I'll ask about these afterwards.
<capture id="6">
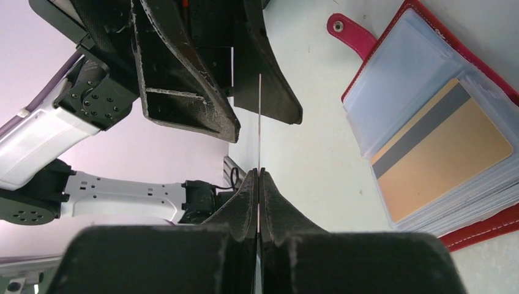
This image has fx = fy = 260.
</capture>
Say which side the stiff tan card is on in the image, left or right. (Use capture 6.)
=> right
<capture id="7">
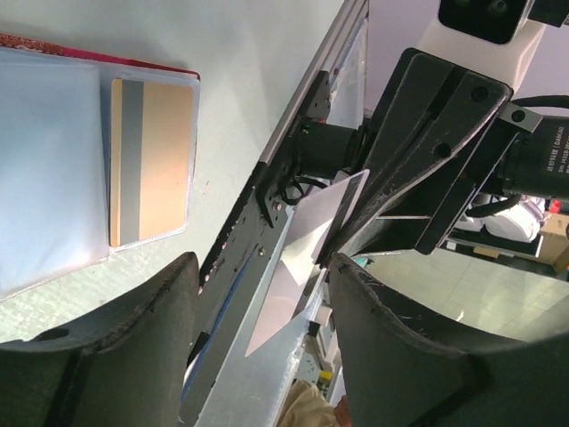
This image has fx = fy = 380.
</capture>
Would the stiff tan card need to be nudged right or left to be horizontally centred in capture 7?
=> right
